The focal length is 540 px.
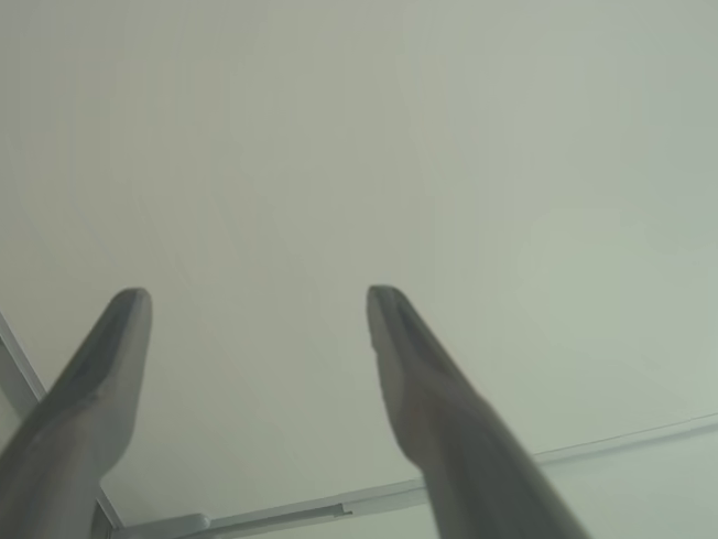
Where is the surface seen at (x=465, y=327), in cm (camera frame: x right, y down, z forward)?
(15.0, 8.4, 83.9)

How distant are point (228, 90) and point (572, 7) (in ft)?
1.282

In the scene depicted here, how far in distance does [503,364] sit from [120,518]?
724mm

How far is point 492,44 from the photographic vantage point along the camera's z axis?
2.047 feet

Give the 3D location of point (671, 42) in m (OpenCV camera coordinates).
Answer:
(0.350, -0.257, 0.650)

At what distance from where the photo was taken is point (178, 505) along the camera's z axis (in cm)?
96.6

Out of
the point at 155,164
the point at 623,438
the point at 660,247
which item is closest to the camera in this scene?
the point at 155,164

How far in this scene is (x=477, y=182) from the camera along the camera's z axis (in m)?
0.714

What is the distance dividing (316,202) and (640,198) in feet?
1.362

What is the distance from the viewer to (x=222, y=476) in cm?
94.4

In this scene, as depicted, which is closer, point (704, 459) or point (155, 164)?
point (155, 164)

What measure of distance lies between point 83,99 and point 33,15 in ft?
0.339

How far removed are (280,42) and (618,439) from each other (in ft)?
2.717

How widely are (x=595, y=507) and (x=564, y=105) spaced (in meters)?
0.730

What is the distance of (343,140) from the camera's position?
658 mm

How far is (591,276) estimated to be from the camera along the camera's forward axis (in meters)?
0.814

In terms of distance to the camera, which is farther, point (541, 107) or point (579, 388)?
point (579, 388)

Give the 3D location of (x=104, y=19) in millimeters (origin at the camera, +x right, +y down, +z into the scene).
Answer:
(-277, -274, 541)

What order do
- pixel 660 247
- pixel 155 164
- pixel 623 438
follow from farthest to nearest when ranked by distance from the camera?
pixel 623 438, pixel 660 247, pixel 155 164

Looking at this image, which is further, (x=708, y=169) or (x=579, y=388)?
(x=579, y=388)

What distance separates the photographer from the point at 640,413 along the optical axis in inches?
38.27

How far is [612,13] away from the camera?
0.624 m

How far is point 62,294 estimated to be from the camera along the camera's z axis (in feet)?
2.339
